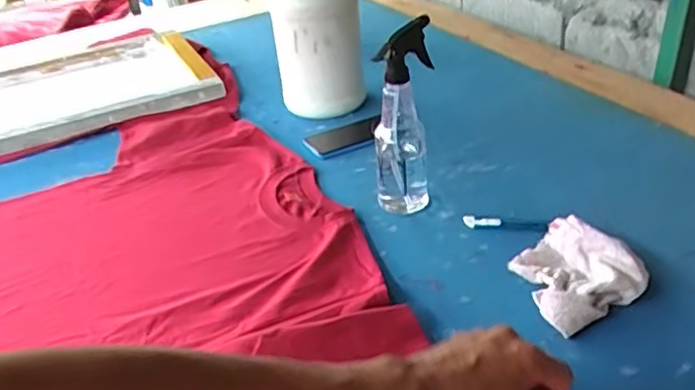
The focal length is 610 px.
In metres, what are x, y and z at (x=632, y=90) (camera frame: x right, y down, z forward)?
(0.521, -0.192, 1.126)

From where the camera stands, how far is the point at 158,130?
1.087 m

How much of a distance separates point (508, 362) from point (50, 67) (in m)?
1.341

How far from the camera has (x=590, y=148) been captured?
2.914 ft

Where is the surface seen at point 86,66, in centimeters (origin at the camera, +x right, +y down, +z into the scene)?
(-62.6, -30.7, 147.2)

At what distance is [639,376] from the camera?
1.891 feet

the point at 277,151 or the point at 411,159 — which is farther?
the point at 277,151

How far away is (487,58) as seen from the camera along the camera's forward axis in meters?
1.168

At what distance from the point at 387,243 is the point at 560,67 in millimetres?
646

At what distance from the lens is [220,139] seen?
1.069 m

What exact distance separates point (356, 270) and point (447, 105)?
1.344 ft

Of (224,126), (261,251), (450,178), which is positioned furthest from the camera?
(224,126)

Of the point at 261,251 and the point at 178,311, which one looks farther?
the point at 261,251

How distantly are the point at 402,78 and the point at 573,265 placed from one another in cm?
30.0

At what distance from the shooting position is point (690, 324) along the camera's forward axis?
0.627m

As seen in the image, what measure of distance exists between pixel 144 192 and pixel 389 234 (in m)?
0.388

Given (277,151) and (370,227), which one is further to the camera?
(277,151)

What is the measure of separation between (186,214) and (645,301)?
593 millimetres

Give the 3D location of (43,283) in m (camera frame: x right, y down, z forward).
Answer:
(-0.387, 0.113, 0.783)

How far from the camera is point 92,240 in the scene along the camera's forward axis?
2.756 ft

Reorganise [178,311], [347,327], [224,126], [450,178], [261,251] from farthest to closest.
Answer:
[224,126] → [450,178] → [261,251] → [178,311] → [347,327]

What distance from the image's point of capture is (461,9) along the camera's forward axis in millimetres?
1844

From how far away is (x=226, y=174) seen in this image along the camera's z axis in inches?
38.71
